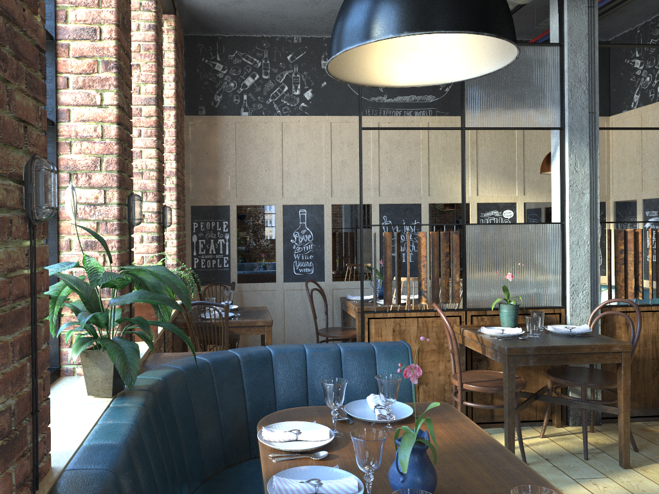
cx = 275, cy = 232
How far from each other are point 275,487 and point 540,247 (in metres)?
3.13

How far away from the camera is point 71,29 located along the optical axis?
90.0 inches

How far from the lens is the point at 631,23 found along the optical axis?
213 inches

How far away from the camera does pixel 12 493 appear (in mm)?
1152

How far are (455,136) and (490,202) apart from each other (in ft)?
2.48

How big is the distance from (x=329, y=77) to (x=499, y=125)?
212 centimetres

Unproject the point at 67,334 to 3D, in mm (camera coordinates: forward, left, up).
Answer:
(2056, 755, -369)

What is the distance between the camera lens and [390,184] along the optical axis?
5.68 m

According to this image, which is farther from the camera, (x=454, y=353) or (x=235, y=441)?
(x=454, y=353)

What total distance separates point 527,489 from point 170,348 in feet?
10.3

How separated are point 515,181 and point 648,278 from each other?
150cm

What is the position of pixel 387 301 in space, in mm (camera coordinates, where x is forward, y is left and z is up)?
(3896, -771, -474)

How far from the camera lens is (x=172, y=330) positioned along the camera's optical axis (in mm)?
2101

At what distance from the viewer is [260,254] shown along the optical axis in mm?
5584

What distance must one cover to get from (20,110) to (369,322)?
120 inches

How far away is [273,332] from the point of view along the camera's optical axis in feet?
18.4

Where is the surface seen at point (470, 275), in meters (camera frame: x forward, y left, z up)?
(3.96, -1.36, -0.30)

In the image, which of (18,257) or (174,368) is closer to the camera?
(18,257)

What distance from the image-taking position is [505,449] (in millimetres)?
1879

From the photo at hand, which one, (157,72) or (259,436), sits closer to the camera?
(259,436)

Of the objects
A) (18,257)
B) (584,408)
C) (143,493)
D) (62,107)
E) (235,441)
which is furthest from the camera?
(584,408)

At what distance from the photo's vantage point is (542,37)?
5.77m

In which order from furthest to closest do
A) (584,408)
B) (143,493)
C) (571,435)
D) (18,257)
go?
(571,435)
(584,408)
(143,493)
(18,257)
